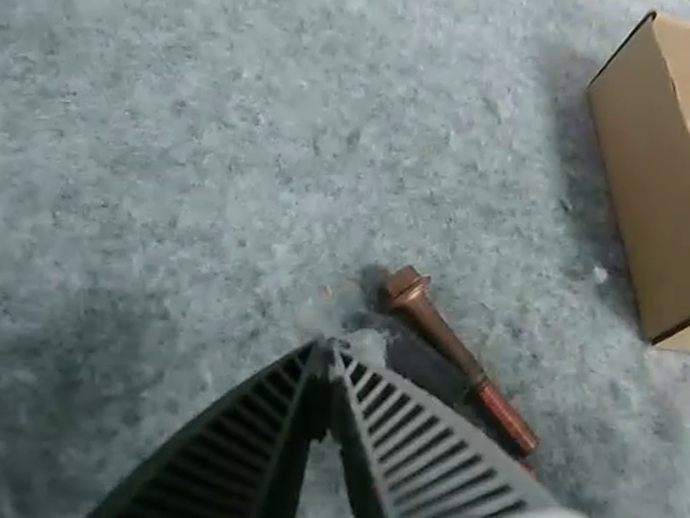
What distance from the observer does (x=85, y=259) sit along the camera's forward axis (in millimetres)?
195

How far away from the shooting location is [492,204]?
25.8 cm

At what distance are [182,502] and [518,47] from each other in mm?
300

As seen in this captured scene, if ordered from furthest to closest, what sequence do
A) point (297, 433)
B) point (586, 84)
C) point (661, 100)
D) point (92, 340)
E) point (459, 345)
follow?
point (586, 84)
point (661, 100)
point (459, 345)
point (92, 340)
point (297, 433)

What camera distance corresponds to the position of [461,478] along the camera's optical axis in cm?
8.8

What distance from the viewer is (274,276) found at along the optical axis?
21.0cm

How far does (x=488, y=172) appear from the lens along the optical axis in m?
0.267

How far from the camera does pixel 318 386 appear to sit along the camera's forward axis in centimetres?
12.2

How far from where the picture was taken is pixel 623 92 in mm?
289

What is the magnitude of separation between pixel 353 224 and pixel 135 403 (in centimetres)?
9.9

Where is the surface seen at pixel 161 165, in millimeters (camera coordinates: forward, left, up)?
(221, 65, 33)

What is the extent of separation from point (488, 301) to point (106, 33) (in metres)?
0.180

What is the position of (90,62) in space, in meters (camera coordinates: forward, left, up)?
(0.236, 0.095, 0.073)

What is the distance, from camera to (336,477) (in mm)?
181

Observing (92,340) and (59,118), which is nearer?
(92,340)

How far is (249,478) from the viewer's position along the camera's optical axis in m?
0.092

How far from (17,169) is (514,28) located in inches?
9.91

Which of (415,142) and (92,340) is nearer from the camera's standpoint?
(92,340)

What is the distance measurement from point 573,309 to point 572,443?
54mm

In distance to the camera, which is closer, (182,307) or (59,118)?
(182,307)

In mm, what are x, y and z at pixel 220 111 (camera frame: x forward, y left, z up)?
(242, 48, 57)

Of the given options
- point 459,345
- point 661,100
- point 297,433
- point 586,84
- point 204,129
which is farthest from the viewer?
point 586,84

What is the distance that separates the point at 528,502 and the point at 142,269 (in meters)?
0.149
